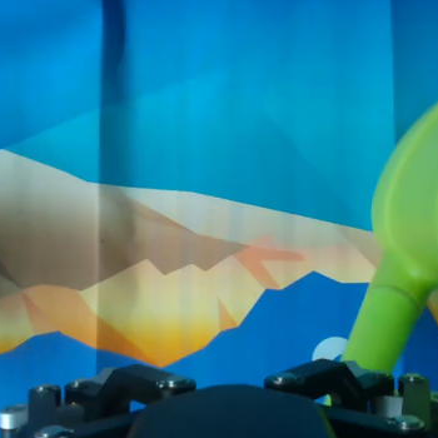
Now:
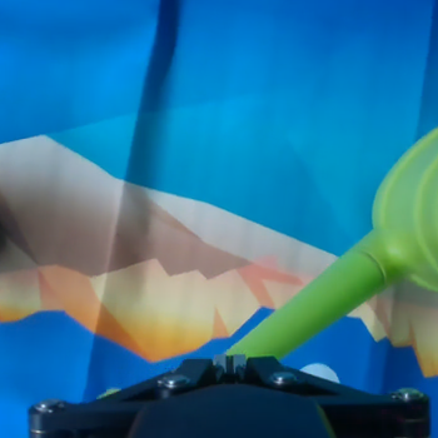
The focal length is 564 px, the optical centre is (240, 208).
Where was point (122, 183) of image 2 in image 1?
[96, 186]
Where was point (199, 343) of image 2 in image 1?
[208, 338]
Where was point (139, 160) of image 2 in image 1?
[110, 159]
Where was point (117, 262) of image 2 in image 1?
[106, 270]
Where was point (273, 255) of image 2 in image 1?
[268, 234]
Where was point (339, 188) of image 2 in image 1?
[325, 152]
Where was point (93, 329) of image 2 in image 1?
[93, 345]
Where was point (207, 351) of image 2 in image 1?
[217, 344]
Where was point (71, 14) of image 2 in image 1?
[8, 14]
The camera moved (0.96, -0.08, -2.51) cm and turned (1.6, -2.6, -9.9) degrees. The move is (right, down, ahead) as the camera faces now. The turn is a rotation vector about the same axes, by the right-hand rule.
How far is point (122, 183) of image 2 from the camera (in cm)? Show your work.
Same point in image 1: (96, 186)
Lens distortion: small
Corrected for the turn = (96, 186) rotated by (-1.6, 2.6, 9.9) degrees = (127, 180)
Disparity in x = 127 − 122 = 5 px, too small to triangulate
Depth ≈ 45.5 cm
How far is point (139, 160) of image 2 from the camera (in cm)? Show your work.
Same point in image 1: (110, 159)
Lens distortion: small
Corrected for the turn = (110, 159) rotated by (-1.6, 2.6, 9.9) degrees = (146, 156)
Disparity in x = 146 − 139 = 7 px, too small to triangulate
Depth ≈ 45.6 cm
